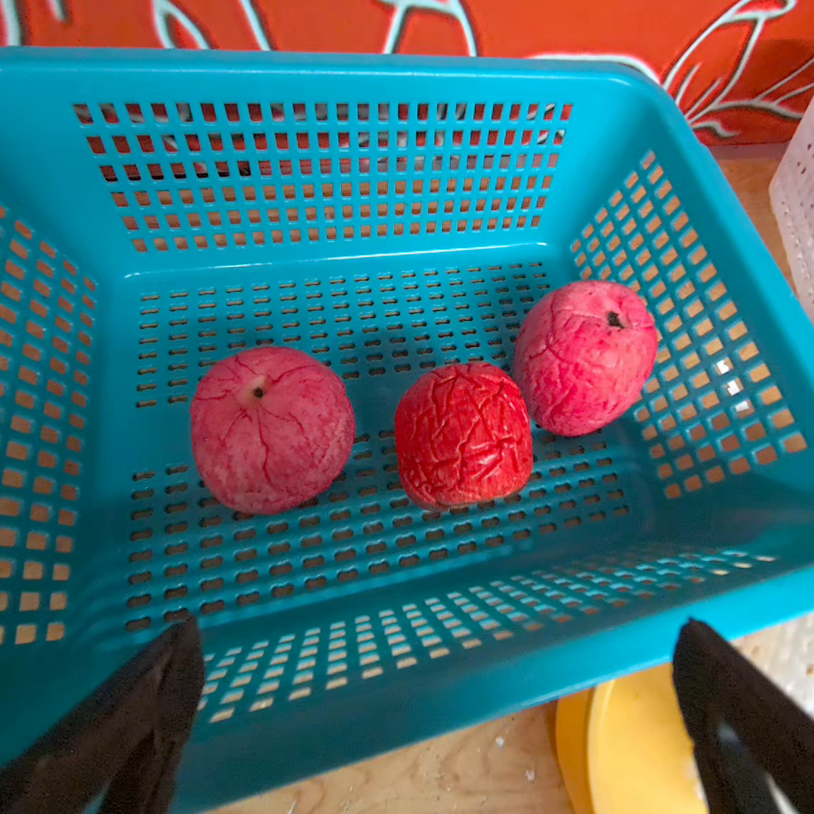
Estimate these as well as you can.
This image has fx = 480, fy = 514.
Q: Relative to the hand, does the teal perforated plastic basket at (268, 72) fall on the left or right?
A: left
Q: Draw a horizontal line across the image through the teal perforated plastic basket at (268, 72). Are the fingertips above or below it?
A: below
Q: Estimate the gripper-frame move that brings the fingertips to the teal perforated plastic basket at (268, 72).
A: 8.0cm left, 10.6cm up, 19.5cm forward
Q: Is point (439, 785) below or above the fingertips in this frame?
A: below
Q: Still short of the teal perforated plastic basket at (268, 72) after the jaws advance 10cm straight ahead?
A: yes
